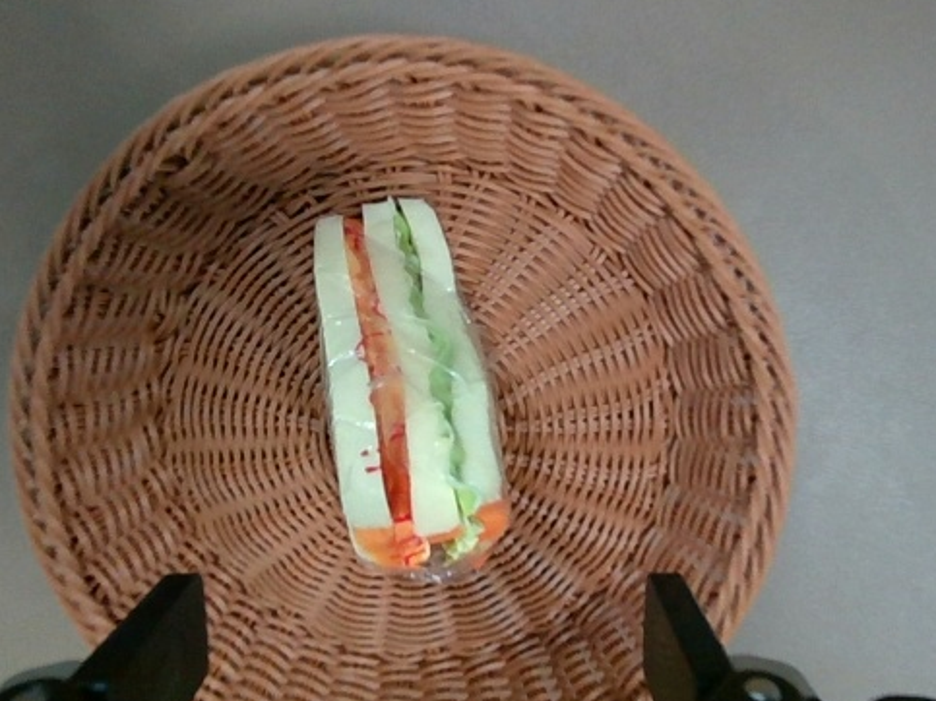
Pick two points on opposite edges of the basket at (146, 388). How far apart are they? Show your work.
Actual size ≈ 29.0 cm
Edges: (10, 413), (795, 413)
Size in pixels = 795 - 10 = 785 px
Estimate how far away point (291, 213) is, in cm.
30.7
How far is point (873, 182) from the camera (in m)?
0.31
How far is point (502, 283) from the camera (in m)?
0.31
